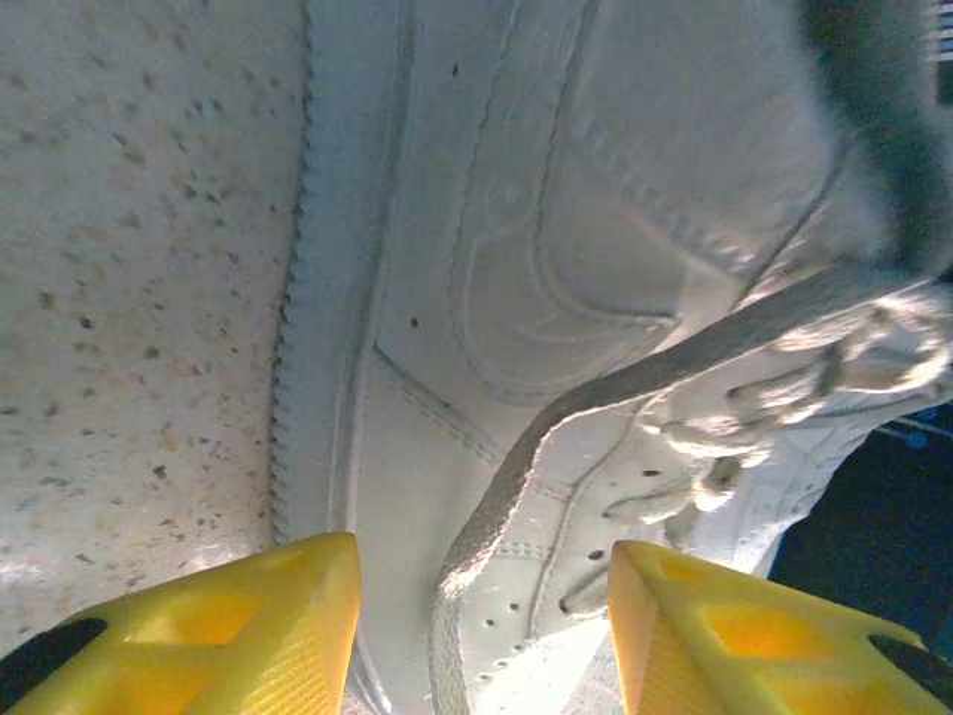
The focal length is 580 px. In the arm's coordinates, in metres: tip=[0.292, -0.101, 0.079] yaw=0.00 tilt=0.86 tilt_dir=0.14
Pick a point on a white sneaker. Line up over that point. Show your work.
White sneaker: pixel (551, 186)
Spot straight below the gripper: (295, 452)
Offset right in the image ≈ 0.021 m
Offset up in the image ≈ 0.058 m
Image right, in the arm's axes = (cos(yaw), sin(yaw)) = (cos(0.00), sin(0.00)) = (1.000, 0.000)
Image up, in the arm's axes = (-sin(yaw), cos(yaw)) = (0.000, 1.000)
Move = offset right × image right + offset up × image up = 0.021 × (1.000, 0.000) + 0.058 × (0.000, 1.000) = (0.021, 0.058) m
New position = tip + move = (0.292, -0.101) + (0.021, 0.058) = (0.313, -0.043) m
Distance to move = √(0.021² + 0.058²) = 0.062 m
Lined up before moving (within 0.02 m)? 0.062 ≥ 0.02, so no
